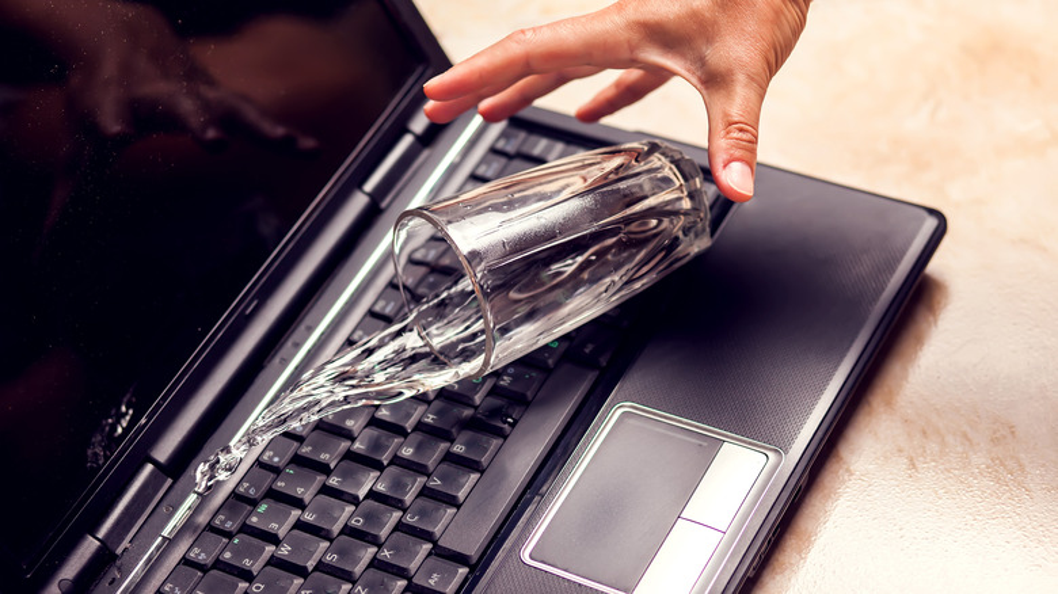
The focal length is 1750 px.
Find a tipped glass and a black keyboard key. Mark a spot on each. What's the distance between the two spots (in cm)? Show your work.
Tipped glass: at (548, 250), depth: about 70.1 cm
Black keyboard key: at (514, 459), depth: about 69.5 cm
Gap in the image plane: about 8.4 cm
Depth gap = 70.1 - 69.5 = 0.6 cm
Total distance = sqrt(gap in the image plane^2 + depth gap^2) = sqrt(8.4^2 + 0.6^2) = 8.4 cm
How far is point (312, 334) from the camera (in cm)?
76.7
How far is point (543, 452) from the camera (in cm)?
69.6
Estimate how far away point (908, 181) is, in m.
0.82
